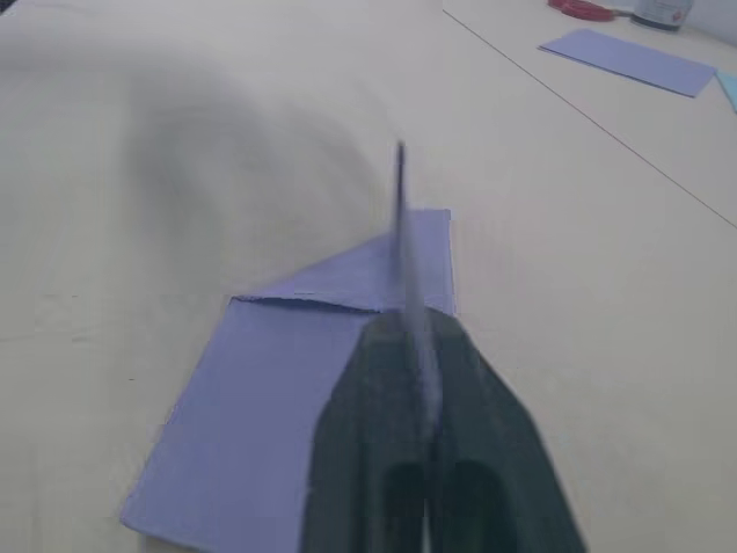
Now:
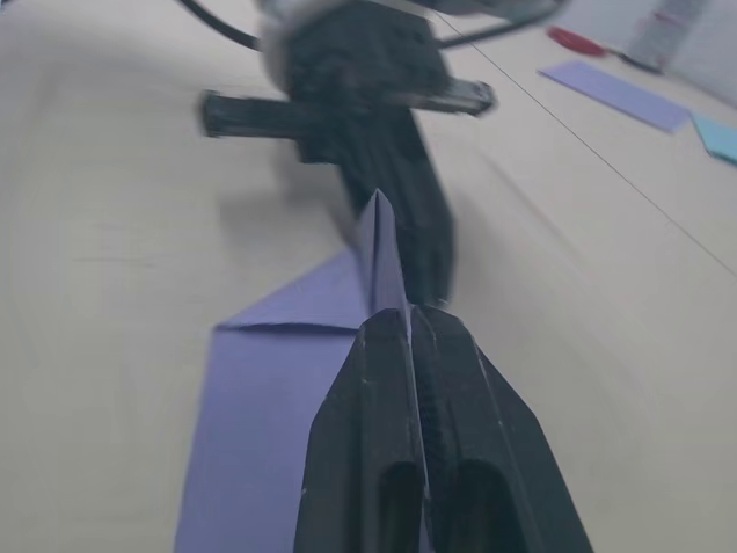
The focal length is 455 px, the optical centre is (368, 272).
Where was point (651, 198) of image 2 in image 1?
[672, 176]
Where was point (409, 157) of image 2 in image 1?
moved
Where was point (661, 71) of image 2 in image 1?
[677, 27]
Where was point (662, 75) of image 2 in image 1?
[679, 33]
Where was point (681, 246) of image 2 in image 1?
[711, 229]
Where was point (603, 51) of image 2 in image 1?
[611, 14]
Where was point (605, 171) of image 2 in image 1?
[617, 150]
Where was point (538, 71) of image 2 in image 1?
[539, 46]
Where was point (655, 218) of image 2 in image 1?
[677, 199]
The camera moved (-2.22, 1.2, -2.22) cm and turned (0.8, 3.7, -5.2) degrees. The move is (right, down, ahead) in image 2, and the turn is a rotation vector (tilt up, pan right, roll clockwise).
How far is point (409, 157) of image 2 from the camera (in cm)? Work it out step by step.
Same point in image 1: it moved, so can't triangulate
Depth ≈ 15.9 cm
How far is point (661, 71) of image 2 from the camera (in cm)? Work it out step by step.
Same point in image 1: (677, 27)
Lens distortion: small
Without the rotation = (677, 27) rotated by (-0.8, -3.7, 5.2) degrees = (653, 71)
Disparity in x = 653 − 661 = -8 px, too small to triangulate
Depth ≈ 62.2 cm
